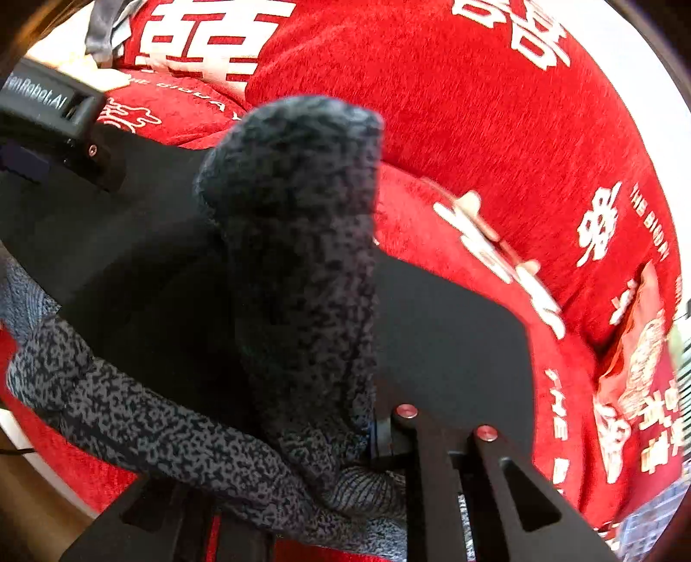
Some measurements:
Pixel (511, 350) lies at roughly 151 millimetres from the camera.
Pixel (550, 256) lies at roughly 383 millimetres from the camera.
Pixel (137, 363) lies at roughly 78 millimetres from the camera.
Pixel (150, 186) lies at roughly 128 millimetres from the camera.
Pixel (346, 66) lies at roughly 288 millimetres from the camera.
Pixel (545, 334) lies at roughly 324 millimetres from the camera.
